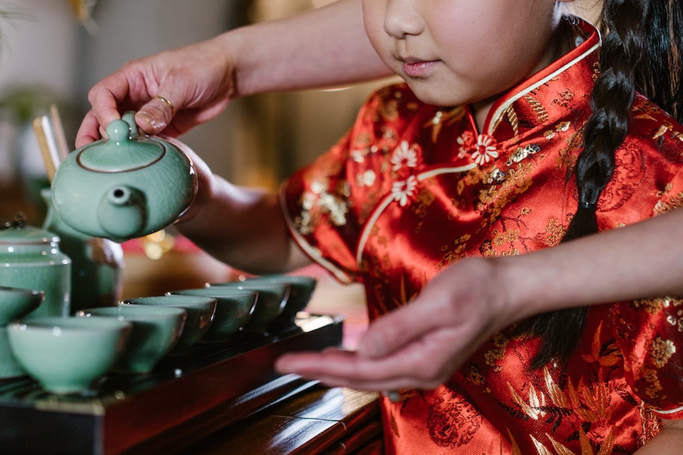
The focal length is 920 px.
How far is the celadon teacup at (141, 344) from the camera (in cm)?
76.0
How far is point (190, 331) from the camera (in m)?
0.86
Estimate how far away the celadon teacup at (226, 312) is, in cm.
93.9
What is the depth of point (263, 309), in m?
1.05
